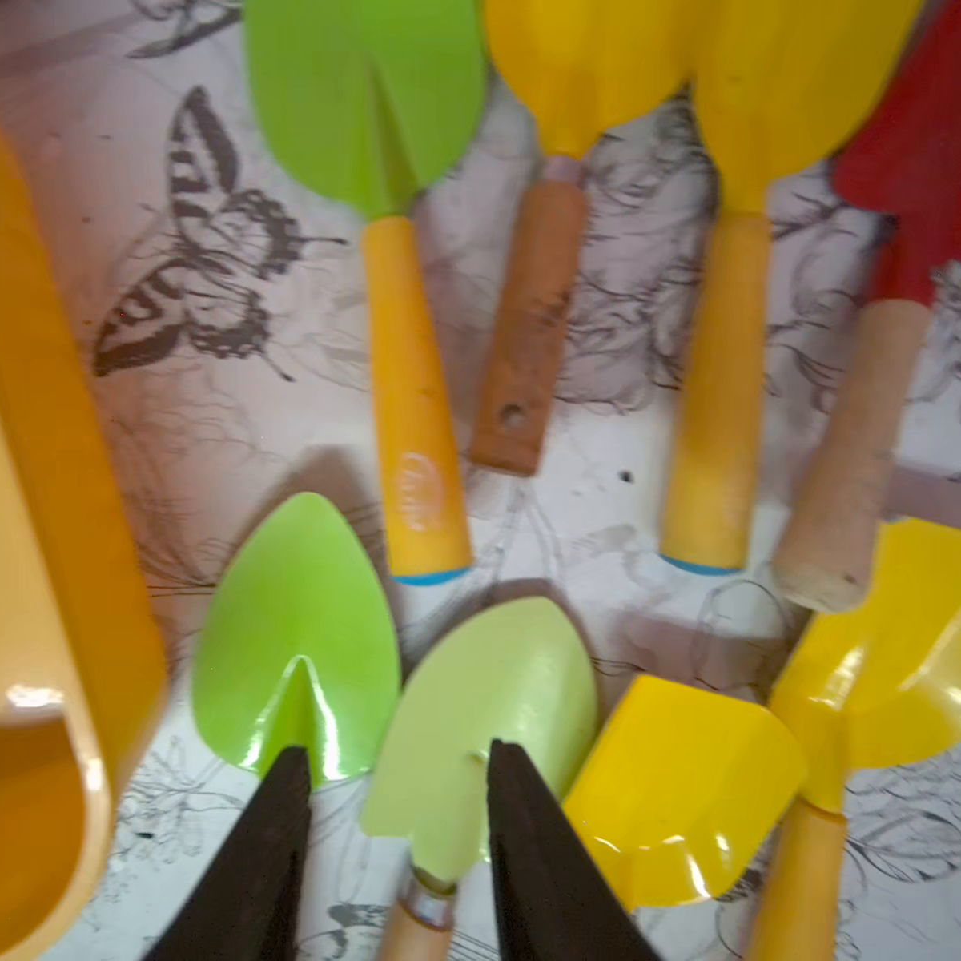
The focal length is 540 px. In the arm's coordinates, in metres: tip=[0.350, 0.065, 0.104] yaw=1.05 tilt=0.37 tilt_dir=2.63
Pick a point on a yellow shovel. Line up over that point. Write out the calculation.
Yellow shovel: at (791, 68)
Going straight down, the gripper lands at: (406, 598)
Offset right in the image ≈ 0.113 m
Offset up in the image ≈ 0.156 m
Image right, in the arm's axes = (cos(yaw), sin(yaw)) = (cos(1.05), sin(1.05)) = (0.498, 0.867)
Image up, in the arm's axes = (-sin(yaw), cos(yaw)) = (-0.867, 0.498)
Move = offset right × image right + offset up × image up = 0.113 × (0.498, 0.867) + 0.156 × (-0.867, 0.498) = (-0.079, 0.176) m
Goal = tip + move = (0.350, 0.065) + (-0.079, 0.176) = (0.271, 0.241) m
Distance to move = √((-0.079)² + 0.176²) = 0.193 m
Lined up already (within 0.02 m)? 0.193 ≥ 0.02, so no
